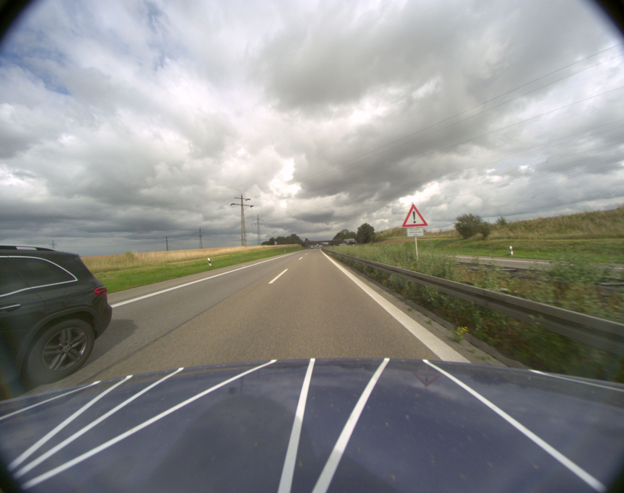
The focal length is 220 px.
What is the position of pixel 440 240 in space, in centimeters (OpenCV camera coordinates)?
(2069, -140, 3568)

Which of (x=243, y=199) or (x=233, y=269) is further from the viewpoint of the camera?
(x=243, y=199)

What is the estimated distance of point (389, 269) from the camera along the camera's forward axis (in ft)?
27.0

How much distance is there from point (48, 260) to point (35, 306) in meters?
0.70

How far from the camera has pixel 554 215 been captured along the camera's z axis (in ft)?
91.5

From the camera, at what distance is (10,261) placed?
2522 mm

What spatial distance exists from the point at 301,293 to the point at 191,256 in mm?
21098

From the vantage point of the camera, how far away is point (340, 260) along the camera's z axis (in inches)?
831

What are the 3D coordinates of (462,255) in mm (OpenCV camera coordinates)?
(15638, 692, 23026)

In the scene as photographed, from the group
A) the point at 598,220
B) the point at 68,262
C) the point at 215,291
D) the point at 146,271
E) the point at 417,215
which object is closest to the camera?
the point at 68,262

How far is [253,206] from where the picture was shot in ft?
195

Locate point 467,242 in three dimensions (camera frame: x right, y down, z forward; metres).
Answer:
(20.07, -0.91, 28.43)

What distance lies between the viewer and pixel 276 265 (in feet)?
64.1

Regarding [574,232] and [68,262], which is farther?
[574,232]

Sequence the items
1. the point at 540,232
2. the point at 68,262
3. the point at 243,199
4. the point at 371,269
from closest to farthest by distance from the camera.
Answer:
1. the point at 68,262
2. the point at 371,269
3. the point at 540,232
4. the point at 243,199

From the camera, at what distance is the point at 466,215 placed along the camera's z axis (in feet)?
99.1

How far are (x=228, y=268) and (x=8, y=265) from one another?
1664cm

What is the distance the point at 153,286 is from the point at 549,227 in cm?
3730

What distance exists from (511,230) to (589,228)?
9670 millimetres

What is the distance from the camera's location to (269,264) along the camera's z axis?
20976mm

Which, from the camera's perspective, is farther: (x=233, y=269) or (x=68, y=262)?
(x=233, y=269)

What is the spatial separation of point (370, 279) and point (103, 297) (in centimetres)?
928

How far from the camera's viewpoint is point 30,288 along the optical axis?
101 inches
